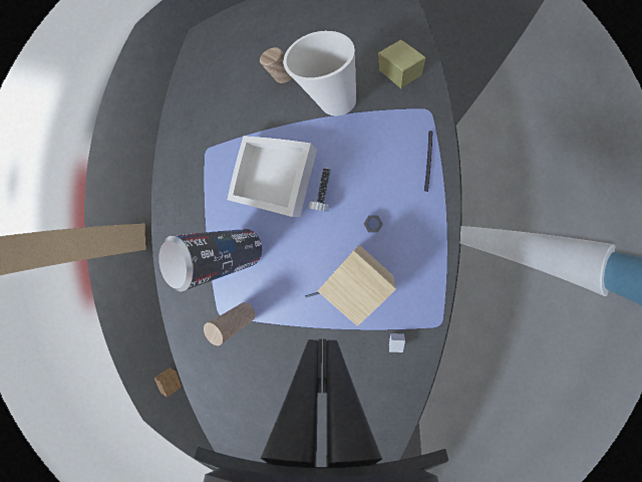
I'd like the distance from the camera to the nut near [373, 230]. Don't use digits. twenty-four centimetres
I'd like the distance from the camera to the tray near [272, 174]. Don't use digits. twenty-eight centimetres
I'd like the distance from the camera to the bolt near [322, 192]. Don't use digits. twenty-five centimetres
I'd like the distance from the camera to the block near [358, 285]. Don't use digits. twenty-one centimetres
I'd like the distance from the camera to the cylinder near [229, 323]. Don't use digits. twenty-five centimetres
